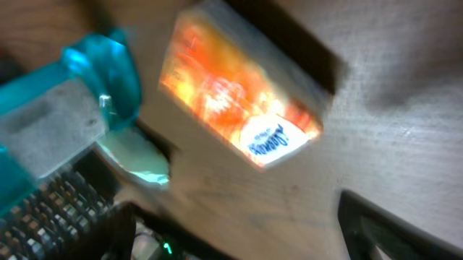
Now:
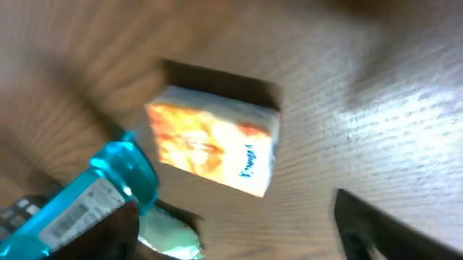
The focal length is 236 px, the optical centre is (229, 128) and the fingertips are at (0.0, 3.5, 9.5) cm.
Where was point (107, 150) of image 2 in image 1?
[90, 44]
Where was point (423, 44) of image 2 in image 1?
out of view
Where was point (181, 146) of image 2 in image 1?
[200, 82]
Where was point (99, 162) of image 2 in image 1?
[78, 56]
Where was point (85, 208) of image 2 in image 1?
[52, 107]
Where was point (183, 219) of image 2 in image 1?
[157, 145]
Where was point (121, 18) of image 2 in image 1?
out of view
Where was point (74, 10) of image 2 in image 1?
out of view
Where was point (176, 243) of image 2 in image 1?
[145, 166]
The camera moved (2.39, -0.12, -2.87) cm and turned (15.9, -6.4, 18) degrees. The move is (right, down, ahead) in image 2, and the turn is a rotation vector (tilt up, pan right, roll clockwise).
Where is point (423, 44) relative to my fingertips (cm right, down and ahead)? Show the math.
Same point in image 1: out of view, so can't triangulate
Estimated depth ≈ 8.6 cm
Right of the camera = (x - centre x) · depth / focal length = (423 - 229) · 8.6 / 236 = 7.1 cm
Down from the camera = (y - centre y) · depth / focal length = (44 - 128) · 8.6 / 236 = -3.1 cm
Offset = (right, down, depth) - fingertips = (7.1, -3.1, 8.6) - (0.0, 3.5, 9.5) = (7.1, -6.6, -0.9) cm
Would the fingertips close on that exact spot? no
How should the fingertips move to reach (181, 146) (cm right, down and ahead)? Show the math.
Same point in image 1: (200, 82)
Lens distortion: small
With the camera's turn undone = (200, 82) rotated by (-15.9, 6.4, -18) degrees = (224, 154)
Disparity in x = 224 - 181 = 43 px
Pixels from centre = 224 - 229 = -5 px
Depth = (focal length · move right - pixels from centre · move ahead) / disparity = (236 · 2.39 - (-5) · (-2.87)) / 43 = (564.04 - 14.35) / 43 = 549.69 / 43 = 12.8 cm
Right of the camera = (x - centre x) · depth / focal length = (181 - 229) · 12.8 / 236 = -2.6 cm
Down from the camera = (y - centre y) · depth / focal length = (146 - 128) · 12.8 / 236 = 1.0 cm
Offset = (right, down, depth) - fingertips = (-2.6, 1.0, 12.8) - (0.0, 3.5, 9.5) = (-2.6, -2.5, 3.3) cm
Would the fingertips close on that exact spot? no
